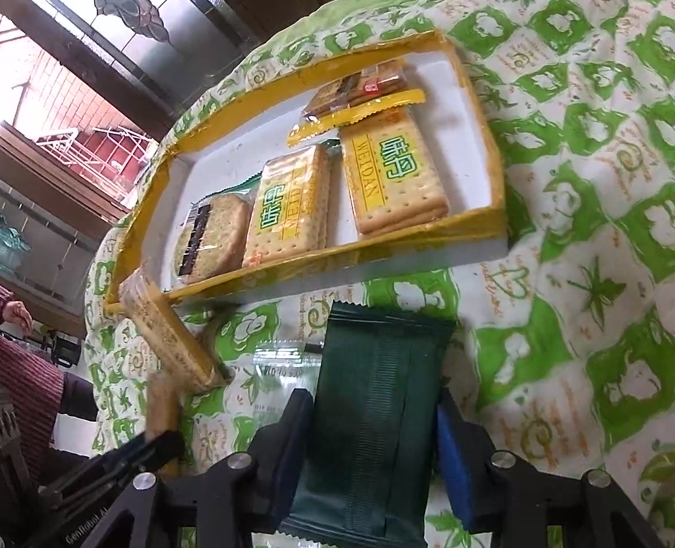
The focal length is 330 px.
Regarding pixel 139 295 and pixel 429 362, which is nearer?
pixel 429 362

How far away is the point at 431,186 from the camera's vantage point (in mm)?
150

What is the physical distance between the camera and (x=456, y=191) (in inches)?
6.28

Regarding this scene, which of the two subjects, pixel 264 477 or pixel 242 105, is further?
pixel 242 105

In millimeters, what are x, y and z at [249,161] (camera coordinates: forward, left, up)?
(272, 79, 100)

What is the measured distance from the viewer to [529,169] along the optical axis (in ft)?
0.468

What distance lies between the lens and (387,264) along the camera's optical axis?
0.474ft

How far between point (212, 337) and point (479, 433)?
160 millimetres

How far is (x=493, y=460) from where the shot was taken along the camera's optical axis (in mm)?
66

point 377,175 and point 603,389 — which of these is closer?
point 603,389

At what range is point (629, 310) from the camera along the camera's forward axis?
87 mm

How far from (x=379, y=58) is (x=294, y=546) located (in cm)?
32.3

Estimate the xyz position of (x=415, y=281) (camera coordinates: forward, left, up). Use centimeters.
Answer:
(15.2, -3.6, -0.3)

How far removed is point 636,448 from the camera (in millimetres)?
67

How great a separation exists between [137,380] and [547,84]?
0.380 meters

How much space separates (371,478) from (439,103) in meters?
0.216

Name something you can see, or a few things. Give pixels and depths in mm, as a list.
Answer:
- dark green packet (374, 433): 100 mm
- yellow-rimmed tray (481, 130): 123 mm

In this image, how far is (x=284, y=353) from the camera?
0.523 ft
